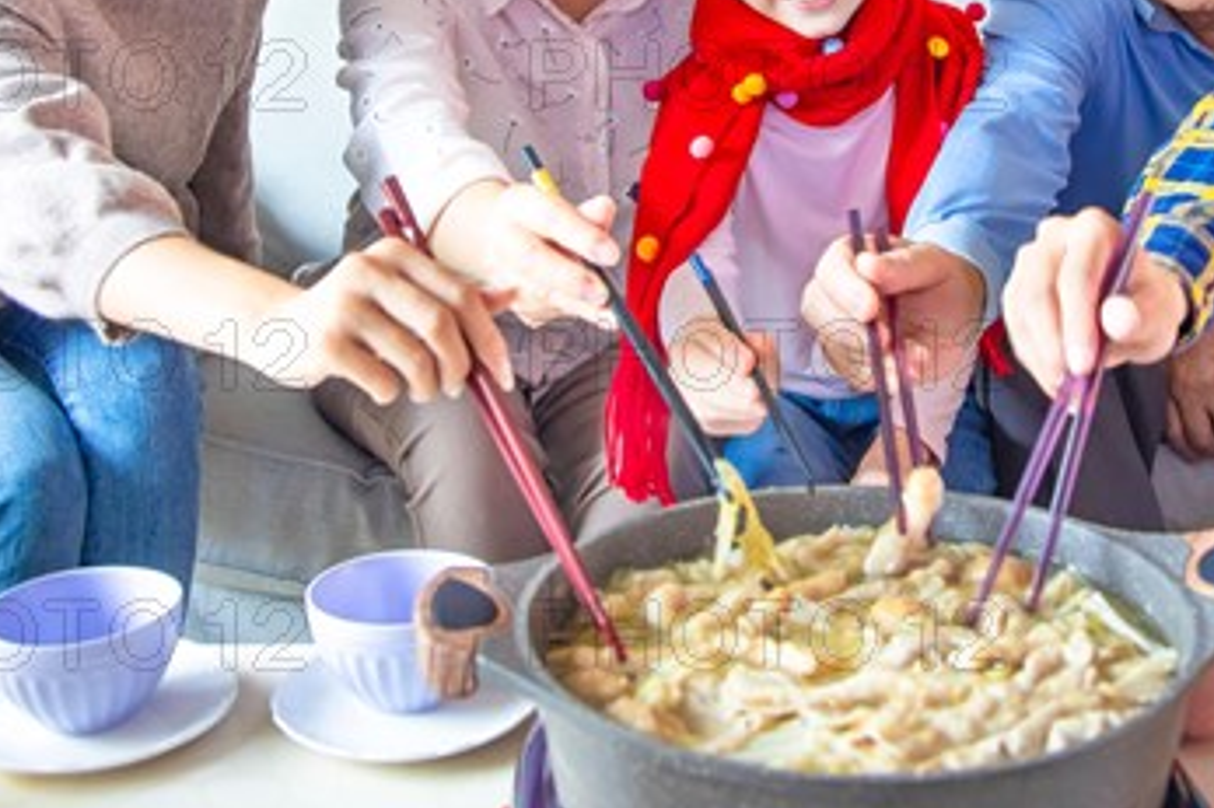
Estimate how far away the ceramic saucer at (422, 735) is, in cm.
93.9
